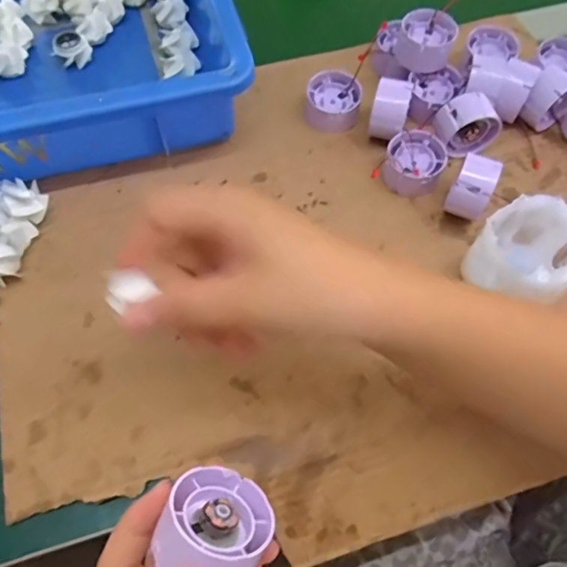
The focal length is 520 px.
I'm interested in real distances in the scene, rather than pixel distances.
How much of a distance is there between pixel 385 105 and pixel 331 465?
0.886 ft

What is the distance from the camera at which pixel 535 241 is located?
37.6 centimetres

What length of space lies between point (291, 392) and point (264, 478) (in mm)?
56

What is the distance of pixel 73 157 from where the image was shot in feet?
1.27

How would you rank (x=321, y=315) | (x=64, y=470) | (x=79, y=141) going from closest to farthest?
(x=321, y=315), (x=64, y=470), (x=79, y=141)

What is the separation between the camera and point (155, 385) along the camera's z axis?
0.35m

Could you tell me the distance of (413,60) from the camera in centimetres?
43.5

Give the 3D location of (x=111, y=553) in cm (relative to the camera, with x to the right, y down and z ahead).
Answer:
(-7.4, 11.7, 22.4)

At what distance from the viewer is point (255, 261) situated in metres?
0.23

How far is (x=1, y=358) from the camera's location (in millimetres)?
353

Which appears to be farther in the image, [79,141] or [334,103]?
[334,103]

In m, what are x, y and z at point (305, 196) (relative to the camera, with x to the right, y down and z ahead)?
(0.018, -0.069, 0.415)

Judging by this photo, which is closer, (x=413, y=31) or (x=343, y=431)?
(x=343, y=431)

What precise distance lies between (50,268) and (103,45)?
227mm

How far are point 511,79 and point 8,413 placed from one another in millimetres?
445

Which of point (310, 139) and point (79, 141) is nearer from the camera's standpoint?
point (79, 141)

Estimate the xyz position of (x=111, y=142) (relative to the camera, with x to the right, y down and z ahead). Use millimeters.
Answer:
(-127, -104, 382)

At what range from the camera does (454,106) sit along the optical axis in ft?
1.33

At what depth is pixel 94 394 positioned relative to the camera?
0.34 meters

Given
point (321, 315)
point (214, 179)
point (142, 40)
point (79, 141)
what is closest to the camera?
point (321, 315)

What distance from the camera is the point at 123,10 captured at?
18.84 inches

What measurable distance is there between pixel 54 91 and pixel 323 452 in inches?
14.92

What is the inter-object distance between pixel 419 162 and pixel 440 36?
0.11m
